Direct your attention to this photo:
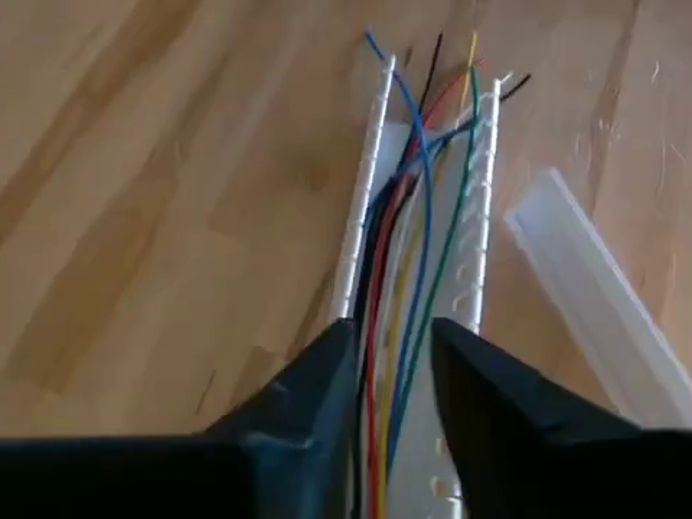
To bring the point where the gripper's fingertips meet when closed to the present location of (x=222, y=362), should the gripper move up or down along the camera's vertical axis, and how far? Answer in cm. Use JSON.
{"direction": "down", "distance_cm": 2.5}

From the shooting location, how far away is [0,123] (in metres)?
0.22

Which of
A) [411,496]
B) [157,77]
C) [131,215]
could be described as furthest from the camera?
[157,77]

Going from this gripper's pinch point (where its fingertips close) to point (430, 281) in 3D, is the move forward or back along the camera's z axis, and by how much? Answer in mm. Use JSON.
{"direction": "forward", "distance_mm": 108}

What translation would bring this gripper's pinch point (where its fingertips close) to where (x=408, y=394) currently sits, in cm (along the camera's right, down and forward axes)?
(1.5, 3.9, 9.1)

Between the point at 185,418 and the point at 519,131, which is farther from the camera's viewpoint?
the point at 519,131

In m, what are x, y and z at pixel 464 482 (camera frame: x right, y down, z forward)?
(0.022, 0.040, 0.084)

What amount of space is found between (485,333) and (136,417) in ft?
0.50

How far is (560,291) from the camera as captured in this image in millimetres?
221

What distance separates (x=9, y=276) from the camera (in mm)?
201

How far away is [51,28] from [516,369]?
281 millimetres

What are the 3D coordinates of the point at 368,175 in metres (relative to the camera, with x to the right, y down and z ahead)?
(0.011, -0.041, 0.230)

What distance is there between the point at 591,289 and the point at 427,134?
11.2 cm

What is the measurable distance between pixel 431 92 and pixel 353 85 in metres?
0.04

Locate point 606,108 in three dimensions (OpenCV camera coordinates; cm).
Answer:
(14.5, -8.4, 25.7)

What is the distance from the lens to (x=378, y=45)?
25.7cm

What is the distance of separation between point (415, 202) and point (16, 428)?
195 millimetres

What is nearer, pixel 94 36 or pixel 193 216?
pixel 193 216

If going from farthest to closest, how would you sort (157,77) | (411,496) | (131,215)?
1. (157,77)
2. (131,215)
3. (411,496)

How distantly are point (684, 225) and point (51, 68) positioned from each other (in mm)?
333

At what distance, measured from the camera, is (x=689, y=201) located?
243 mm

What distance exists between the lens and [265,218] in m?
0.22

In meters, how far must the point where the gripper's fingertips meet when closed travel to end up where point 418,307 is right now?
0.11

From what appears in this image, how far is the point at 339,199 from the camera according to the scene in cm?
22.6

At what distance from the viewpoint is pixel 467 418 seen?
81 millimetres

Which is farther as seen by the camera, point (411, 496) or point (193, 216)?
point (193, 216)

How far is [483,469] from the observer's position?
75mm
